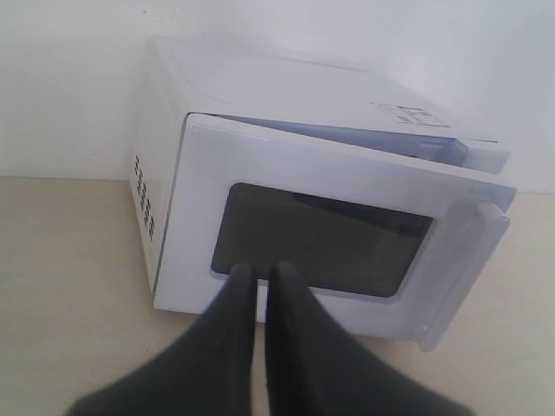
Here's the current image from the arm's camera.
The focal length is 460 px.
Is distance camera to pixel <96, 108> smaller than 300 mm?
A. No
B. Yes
A.
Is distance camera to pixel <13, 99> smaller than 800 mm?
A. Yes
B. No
A.
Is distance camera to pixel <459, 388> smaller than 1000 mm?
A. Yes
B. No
A.
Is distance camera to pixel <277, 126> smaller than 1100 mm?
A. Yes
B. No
A.
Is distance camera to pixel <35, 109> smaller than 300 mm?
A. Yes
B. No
B.
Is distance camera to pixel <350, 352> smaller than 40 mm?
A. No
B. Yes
A.
